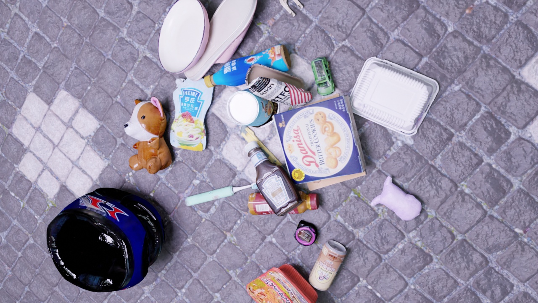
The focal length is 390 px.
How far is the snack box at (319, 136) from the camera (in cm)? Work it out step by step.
Endpoints: (310, 104), (333, 184)
Actual span ≈ 19.7 cm
Apparent span = √((333 - 310)² + (184 - 104)²) = 83 px
Distance = focal length × actual span / apparent span = 390 × 19.7 / 83 = 92.6 cm
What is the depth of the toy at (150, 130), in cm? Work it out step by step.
Endpoints: (142, 101), (152, 174)
Actual span ≈ 19.6 cm
Apparent span = √((152 - 142)² + (174 - 101)²) = 74 px
Distance = focal length × actual span / apparent span = 390 × 19.6 / 74 = 103.3 cm
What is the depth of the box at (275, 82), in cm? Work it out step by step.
Endpoints: (245, 76), (312, 98)
Actual span ≈ 16.1 cm
Apparent span = √((312 - 245)² + (98 - 76)²) = 71 px
Distance = focal length × actual span / apparent span = 390 × 16.1 / 71 = 88.4 cm
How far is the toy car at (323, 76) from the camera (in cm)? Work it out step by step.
Endpoints: (318, 57), (327, 95)
Actual span ≈ 9.1 cm
Apparent span = √((327 - 318)² + (95 - 57)²) = 39 px
Distance = focal length × actual span / apparent span = 390 × 9.1 / 39 = 91.0 cm
